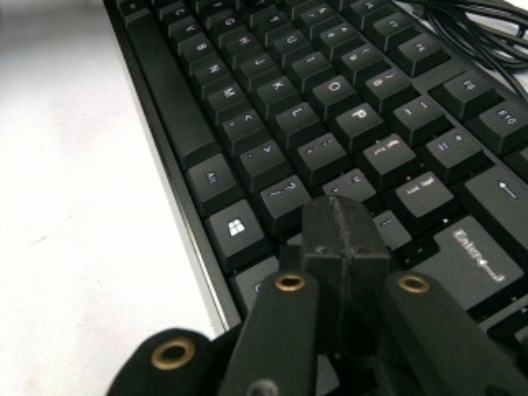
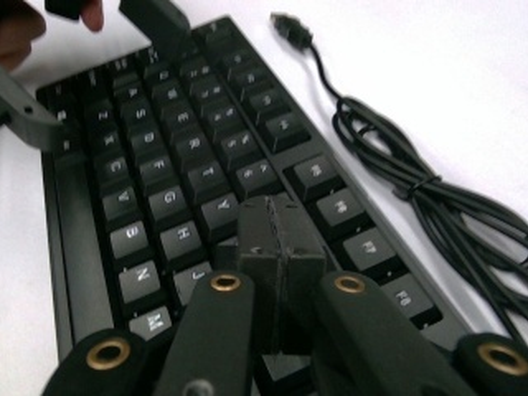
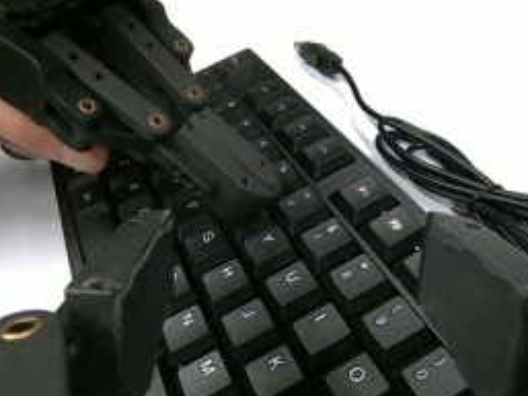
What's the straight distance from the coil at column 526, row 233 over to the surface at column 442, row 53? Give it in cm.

about 13.5 centimetres

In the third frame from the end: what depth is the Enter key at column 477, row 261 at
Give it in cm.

about 9.5 centimetres

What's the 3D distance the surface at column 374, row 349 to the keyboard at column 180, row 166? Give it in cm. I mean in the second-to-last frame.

about 12.4 centimetres

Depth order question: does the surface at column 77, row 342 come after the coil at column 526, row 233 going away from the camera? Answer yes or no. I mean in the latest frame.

no

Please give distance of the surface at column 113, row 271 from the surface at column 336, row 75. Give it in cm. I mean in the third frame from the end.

about 12.0 centimetres

